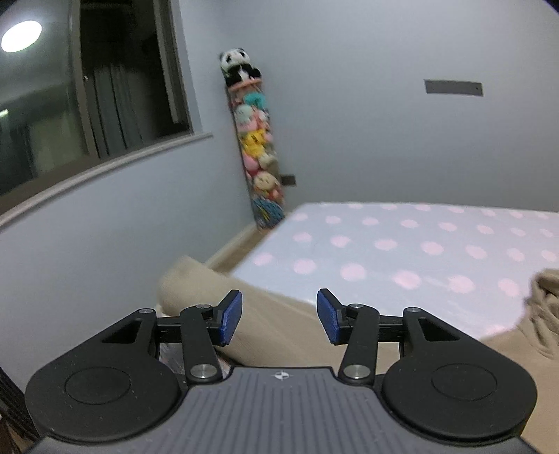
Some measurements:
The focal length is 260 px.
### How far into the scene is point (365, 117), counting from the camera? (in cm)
150.7

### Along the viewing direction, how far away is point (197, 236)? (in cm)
155.3

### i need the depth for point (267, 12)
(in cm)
137.1

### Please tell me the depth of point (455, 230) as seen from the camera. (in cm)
75.3

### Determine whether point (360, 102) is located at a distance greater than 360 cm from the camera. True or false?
False.

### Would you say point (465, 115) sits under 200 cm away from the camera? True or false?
True.

